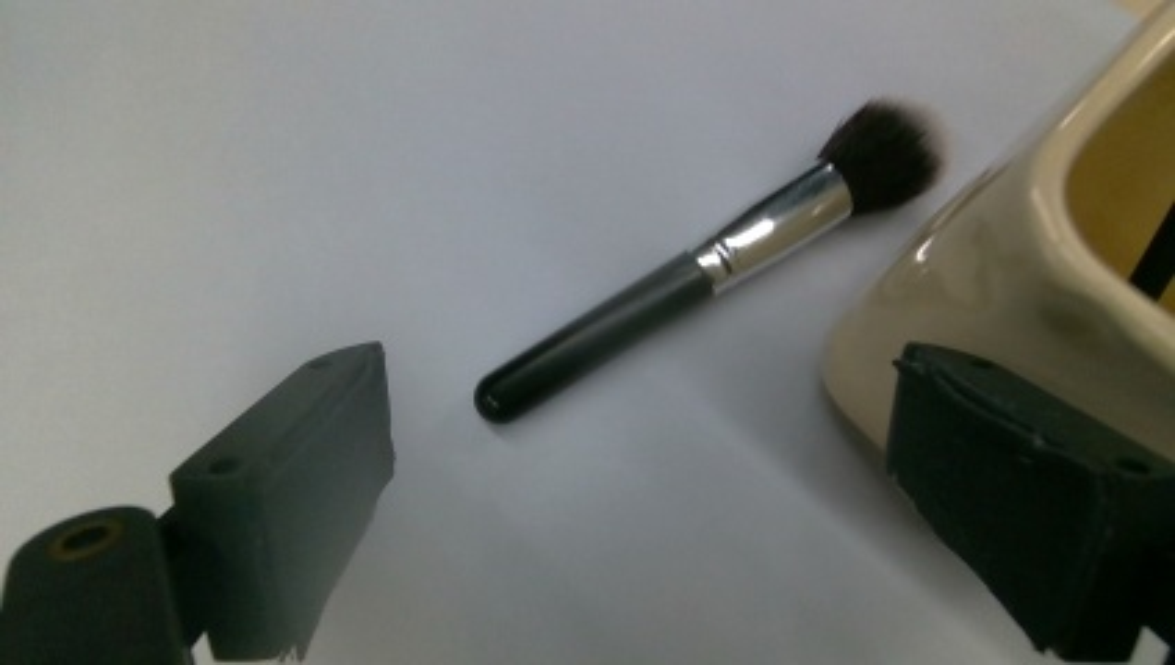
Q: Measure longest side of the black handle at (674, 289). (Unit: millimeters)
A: Approx. 77 mm
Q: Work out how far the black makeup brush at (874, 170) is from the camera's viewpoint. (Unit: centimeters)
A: Approx. 18.0 cm
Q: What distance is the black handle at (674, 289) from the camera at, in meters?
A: Approx. 0.181 m
